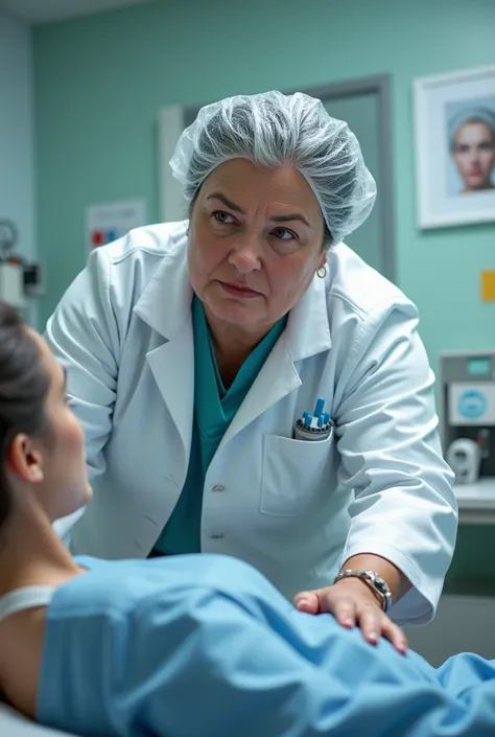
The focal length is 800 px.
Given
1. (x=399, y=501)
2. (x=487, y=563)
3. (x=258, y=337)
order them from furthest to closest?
(x=487, y=563) → (x=258, y=337) → (x=399, y=501)

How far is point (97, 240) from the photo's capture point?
345cm

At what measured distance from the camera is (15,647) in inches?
31.2

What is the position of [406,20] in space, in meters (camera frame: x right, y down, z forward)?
(0.59, -1.29, 2.96)

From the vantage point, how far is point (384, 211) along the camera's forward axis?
2971 mm

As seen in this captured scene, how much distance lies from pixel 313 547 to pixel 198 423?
12.5 inches

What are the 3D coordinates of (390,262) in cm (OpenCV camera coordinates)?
(53, -39, 297)

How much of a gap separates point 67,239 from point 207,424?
7.75 feet

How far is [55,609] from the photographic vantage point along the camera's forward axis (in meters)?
0.77

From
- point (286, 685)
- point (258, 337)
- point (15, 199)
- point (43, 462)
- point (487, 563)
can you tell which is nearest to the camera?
point (286, 685)

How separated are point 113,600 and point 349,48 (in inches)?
108

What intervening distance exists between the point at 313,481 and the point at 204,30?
8.11ft

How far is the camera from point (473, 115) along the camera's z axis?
113 inches

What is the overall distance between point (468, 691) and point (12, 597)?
1.56 ft

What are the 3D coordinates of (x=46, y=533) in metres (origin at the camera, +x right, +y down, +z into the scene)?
(-0.22, 0.18, 0.87)

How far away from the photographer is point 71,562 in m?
0.88

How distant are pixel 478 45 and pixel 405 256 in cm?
79

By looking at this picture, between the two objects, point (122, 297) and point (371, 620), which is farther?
point (122, 297)

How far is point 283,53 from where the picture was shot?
3.15 m

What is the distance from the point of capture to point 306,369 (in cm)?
142

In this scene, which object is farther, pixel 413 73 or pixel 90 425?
pixel 413 73

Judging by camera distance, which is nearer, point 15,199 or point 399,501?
point 399,501

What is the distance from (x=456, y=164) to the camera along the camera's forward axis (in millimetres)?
2879
